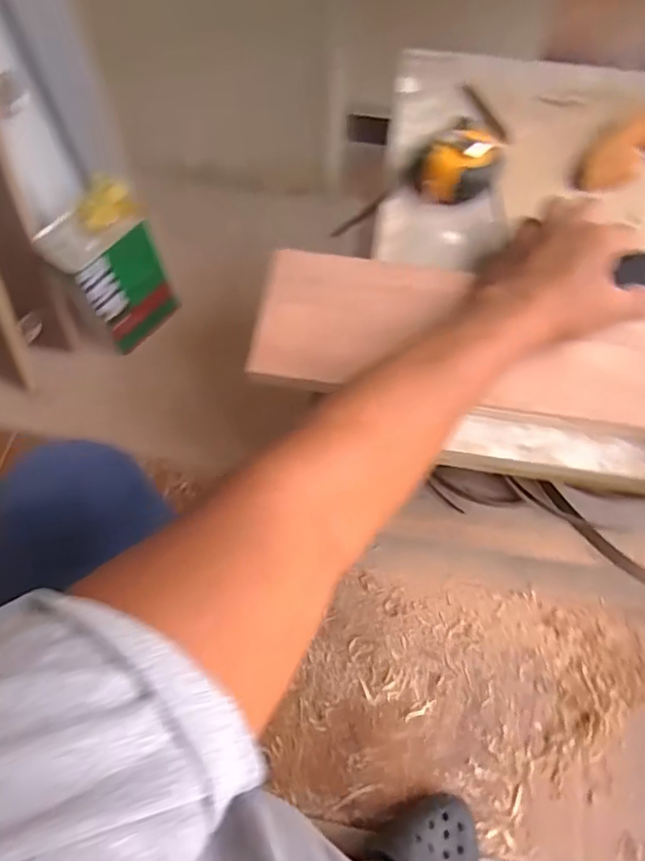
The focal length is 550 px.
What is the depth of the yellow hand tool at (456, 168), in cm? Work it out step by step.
Opposite edges: (411, 163), (500, 163)
Actual size across the line of sight ≈ 8.3 cm
Size in the image = 500 − 411 = 89 px
Distance = focal length × actual size / size in the image = 550 × 8.3 / 89 = 51.3 cm
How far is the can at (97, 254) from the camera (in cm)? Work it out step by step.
Opposite edges: (74, 203), (157, 328)
Actual size across the line of sight ≈ 25.6 cm
Size in the image = √((157 − 74)² + (328 − 203)²) = 150 px
Distance = focal length × actual size / size in the image = 550 × 25.6 / 150 = 93.9 cm
